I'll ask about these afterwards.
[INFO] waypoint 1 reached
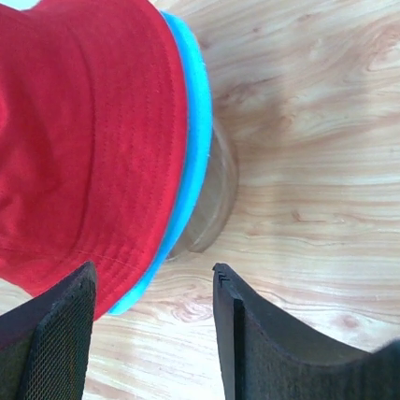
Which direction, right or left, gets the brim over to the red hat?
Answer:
Left
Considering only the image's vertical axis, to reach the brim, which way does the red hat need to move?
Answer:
Up
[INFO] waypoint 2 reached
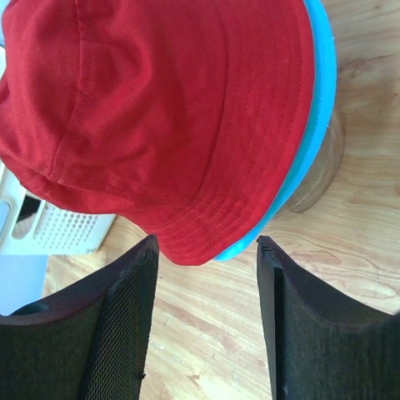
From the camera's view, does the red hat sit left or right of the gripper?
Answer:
Left
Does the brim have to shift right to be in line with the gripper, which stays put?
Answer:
Yes
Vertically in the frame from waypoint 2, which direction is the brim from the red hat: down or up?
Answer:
Down
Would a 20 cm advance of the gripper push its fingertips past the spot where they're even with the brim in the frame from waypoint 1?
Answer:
Yes
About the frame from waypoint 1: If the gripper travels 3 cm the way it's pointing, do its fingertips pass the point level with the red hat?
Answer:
No
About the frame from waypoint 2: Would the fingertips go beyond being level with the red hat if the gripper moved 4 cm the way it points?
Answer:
No
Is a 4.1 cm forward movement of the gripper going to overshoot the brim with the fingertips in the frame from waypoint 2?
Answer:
No
